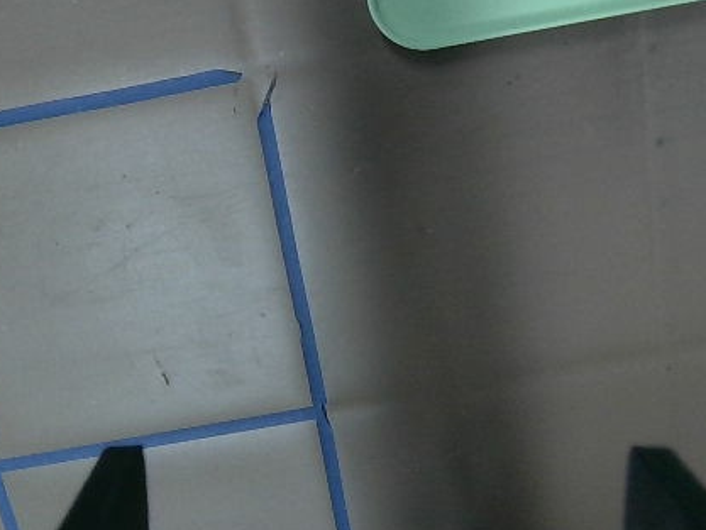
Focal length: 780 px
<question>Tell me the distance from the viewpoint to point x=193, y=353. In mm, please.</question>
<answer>530 millimeters.</answer>
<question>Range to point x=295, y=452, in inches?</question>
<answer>21.9 inches.</answer>
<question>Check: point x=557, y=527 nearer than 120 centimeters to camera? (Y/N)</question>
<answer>Y.</answer>
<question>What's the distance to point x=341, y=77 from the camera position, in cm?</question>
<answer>48.3 centimeters.</answer>
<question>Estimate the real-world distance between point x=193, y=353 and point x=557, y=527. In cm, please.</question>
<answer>29.2 centimeters.</answer>
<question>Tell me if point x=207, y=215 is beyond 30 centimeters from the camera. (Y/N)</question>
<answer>Y.</answer>
